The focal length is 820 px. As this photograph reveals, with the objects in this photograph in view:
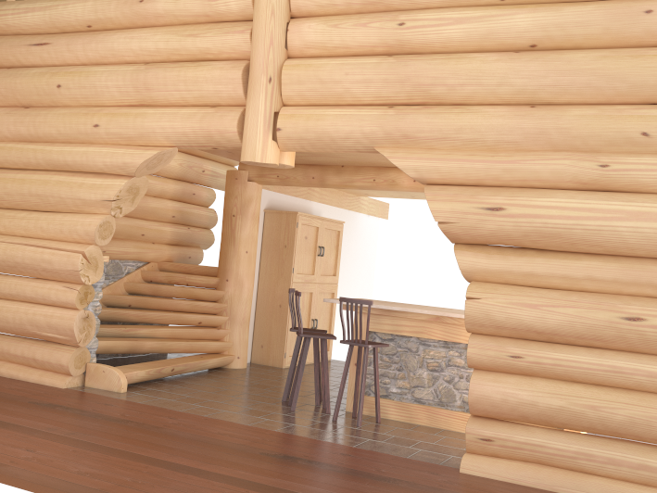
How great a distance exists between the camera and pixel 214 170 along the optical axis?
13.5 metres

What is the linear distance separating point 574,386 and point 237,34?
468 cm

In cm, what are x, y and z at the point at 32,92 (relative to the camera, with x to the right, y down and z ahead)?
(-347, -182, 946)

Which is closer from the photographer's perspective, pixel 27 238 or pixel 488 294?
pixel 488 294

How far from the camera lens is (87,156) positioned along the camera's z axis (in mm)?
9068

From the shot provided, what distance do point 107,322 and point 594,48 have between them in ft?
24.6

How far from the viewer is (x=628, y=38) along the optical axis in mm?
6948

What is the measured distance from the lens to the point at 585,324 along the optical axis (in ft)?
22.3

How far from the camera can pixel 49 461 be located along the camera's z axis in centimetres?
601

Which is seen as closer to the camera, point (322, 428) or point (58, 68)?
point (322, 428)

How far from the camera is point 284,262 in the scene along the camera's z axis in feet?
41.5

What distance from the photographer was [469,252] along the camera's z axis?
7342mm

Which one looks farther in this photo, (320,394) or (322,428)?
(320,394)

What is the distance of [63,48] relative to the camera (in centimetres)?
935

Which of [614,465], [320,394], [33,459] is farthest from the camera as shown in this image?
[320,394]

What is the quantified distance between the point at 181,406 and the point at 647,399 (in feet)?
15.0

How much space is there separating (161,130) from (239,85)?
3.34 feet

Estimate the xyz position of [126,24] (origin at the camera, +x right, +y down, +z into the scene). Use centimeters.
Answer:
(-227, -249, 910)

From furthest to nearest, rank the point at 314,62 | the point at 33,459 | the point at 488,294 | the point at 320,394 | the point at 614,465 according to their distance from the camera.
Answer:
the point at 320,394, the point at 314,62, the point at 488,294, the point at 614,465, the point at 33,459

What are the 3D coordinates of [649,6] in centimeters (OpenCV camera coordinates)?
(258, -194, 685)

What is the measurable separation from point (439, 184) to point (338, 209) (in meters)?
7.95

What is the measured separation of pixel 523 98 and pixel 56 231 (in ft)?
17.5

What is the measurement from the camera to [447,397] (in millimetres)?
8992
